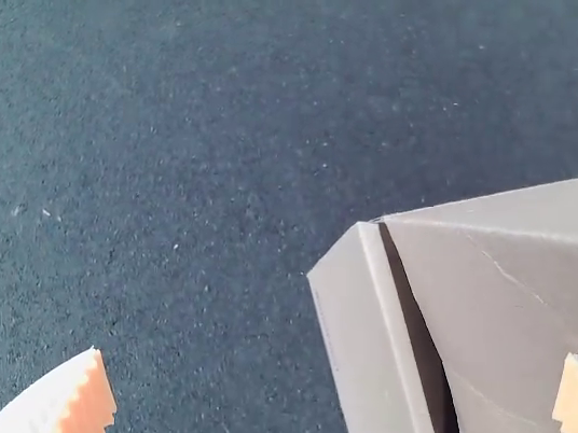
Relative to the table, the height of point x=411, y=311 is 7.9 cm.
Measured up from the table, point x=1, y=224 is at 0.0 cm.
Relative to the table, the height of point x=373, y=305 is 7.2 cm.
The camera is 24.8 cm above the table.
